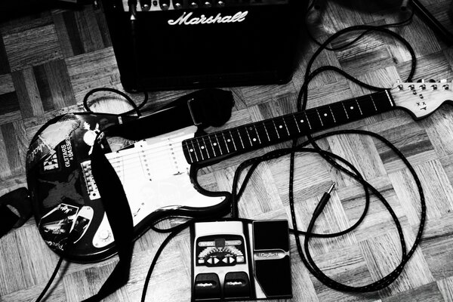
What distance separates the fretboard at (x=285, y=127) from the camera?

About 157.3cm.

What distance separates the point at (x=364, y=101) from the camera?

About 159.3cm.

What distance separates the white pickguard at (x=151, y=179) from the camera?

About 152.6cm.

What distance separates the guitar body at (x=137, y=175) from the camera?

About 152.6cm.

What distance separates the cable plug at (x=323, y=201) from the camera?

About 156.3cm.

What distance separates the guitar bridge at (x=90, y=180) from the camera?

About 152.5cm.

